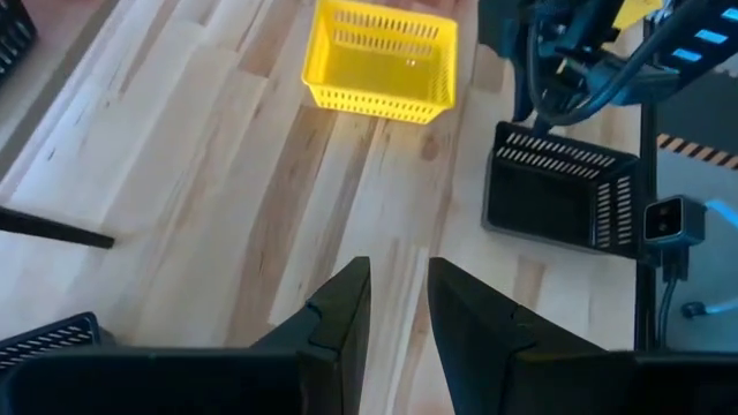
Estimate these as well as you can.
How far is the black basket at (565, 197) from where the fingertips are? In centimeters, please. About 38 centimeters from the black basket at (565, 197).
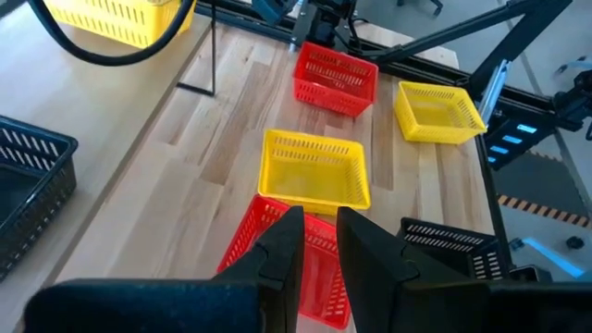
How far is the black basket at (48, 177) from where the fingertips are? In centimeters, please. About 20 centimeters from the black basket at (48, 177).
